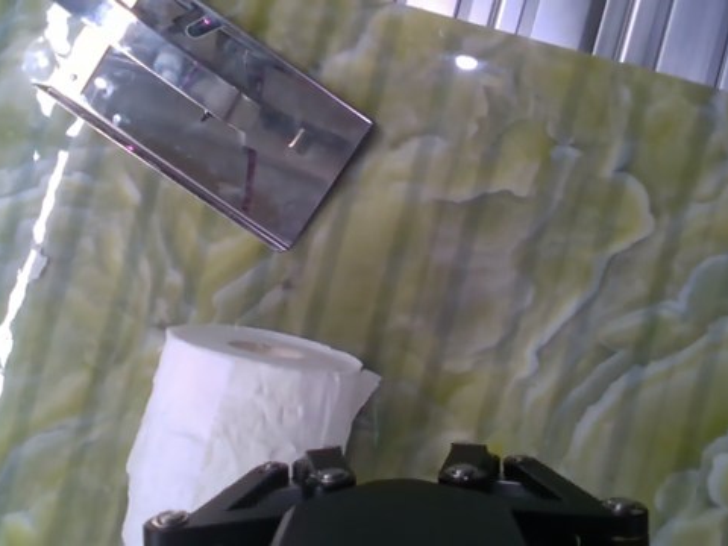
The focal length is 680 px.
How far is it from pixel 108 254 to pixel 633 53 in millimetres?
349

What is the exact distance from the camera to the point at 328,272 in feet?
1.407

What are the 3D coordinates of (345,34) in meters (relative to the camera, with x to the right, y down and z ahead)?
(-0.012, -0.149, 0.429)

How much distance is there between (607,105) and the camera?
1.355ft

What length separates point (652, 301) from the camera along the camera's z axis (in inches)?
16.11

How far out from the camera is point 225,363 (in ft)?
1.091

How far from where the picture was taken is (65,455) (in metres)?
0.444

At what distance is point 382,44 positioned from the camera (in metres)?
0.427

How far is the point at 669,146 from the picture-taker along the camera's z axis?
0.409m

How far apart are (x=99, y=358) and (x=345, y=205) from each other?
18.1 centimetres

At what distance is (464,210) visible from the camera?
421 mm

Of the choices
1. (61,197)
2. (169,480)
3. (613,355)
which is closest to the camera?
(169,480)

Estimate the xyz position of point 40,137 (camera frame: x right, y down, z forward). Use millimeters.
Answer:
(-203, -85, 447)

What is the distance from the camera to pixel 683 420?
1.334 feet

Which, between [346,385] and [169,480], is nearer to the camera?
[169,480]

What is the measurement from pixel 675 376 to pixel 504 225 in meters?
0.139

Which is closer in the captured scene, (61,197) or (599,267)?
(599,267)

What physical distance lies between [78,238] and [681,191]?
37.6cm

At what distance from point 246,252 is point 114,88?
0.130m

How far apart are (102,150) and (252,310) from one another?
0.138 meters

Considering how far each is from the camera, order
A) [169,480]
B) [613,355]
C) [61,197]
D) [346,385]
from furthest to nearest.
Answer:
[61,197] → [613,355] → [346,385] → [169,480]

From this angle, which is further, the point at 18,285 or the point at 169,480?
the point at 18,285

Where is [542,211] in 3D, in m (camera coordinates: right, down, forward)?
(0.110, -0.038, 0.416)
